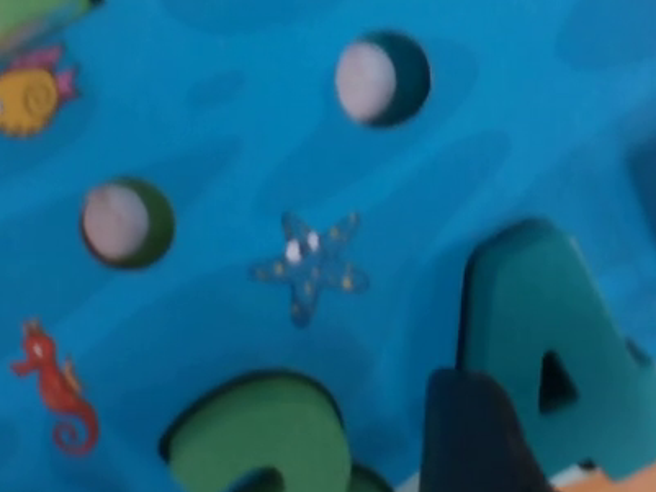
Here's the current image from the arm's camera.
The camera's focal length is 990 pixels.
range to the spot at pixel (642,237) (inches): 5.3
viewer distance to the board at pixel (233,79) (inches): 4.8
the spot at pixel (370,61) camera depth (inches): 5.0
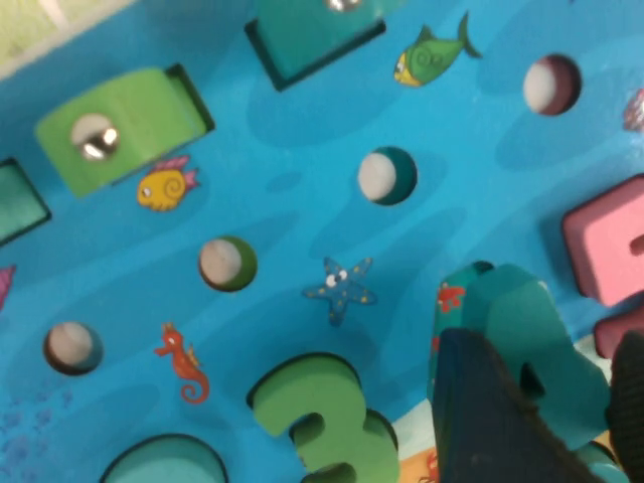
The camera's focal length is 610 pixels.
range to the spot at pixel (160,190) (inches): 4.6
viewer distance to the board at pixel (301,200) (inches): 4.8
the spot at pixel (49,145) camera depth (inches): 3.4
